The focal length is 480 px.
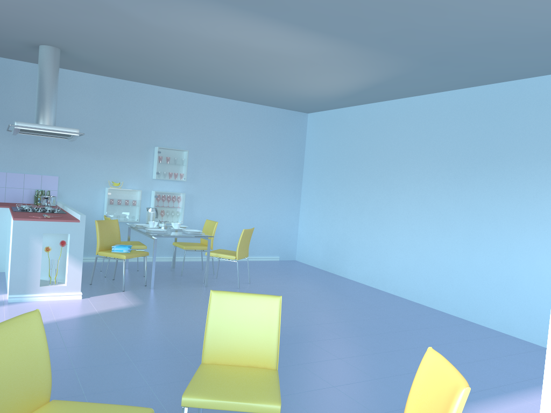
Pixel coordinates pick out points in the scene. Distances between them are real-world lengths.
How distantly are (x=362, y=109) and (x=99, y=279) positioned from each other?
4188 mm

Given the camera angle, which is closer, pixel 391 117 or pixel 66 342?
pixel 66 342

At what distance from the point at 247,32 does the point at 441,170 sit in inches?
109

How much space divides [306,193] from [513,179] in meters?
3.73

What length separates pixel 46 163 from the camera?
609 centimetres

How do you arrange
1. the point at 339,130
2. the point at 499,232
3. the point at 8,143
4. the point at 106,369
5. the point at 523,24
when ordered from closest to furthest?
the point at 106,369 < the point at 523,24 < the point at 499,232 < the point at 8,143 < the point at 339,130

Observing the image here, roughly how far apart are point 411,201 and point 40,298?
13.6 feet

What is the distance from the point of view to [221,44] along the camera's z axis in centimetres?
445

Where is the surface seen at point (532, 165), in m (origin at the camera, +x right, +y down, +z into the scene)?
(2.44, -0.39, 4.53)

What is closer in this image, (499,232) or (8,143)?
(499,232)

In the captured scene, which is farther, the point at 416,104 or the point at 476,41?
the point at 416,104

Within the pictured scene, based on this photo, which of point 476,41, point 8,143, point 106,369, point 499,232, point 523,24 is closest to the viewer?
point 106,369

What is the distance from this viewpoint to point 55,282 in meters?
4.47

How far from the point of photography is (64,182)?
6.21 metres

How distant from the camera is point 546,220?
14.2 feet

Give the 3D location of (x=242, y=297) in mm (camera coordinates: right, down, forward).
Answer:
(-158, 433, 2278)

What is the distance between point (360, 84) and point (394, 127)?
0.93 metres

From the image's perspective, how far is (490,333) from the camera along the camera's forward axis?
455cm

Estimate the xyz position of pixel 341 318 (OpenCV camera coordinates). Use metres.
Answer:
(0.64, 1.09, 4.62)

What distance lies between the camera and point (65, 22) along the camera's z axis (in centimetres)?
417

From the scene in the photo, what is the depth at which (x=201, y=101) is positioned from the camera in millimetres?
7076

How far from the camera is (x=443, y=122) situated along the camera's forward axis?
18.2 feet

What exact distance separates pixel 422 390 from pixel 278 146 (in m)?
6.42
